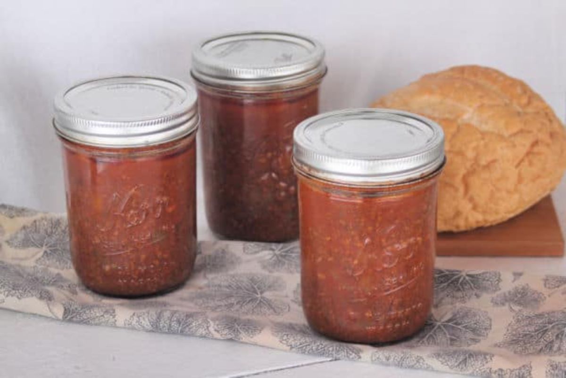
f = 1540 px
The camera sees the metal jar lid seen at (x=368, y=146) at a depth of 94.2 centimetres.
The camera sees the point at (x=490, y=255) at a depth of 110.6 centimetres.
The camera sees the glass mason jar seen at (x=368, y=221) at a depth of 93.0 centimetres.
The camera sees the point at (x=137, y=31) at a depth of 117.8 centimetres.
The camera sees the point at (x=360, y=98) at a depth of 122.4 centimetres.
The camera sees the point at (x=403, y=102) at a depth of 110.2 centimetres.
